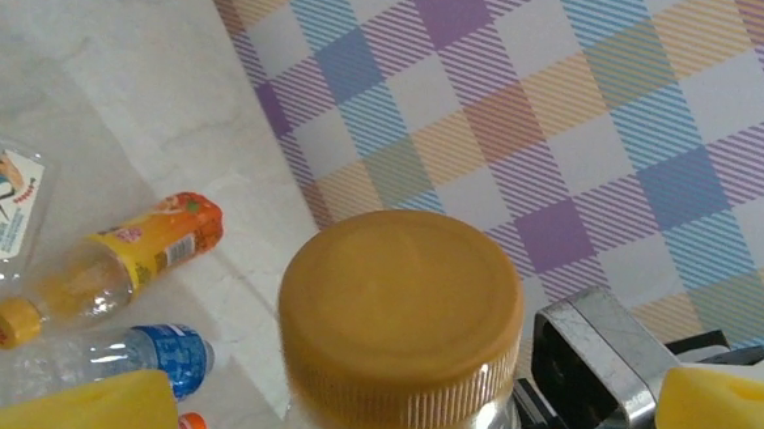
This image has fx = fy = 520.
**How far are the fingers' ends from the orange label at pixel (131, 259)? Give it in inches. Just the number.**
14.5

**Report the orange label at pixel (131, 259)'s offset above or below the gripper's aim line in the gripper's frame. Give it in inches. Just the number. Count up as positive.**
-5.5

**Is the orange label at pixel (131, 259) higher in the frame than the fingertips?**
yes

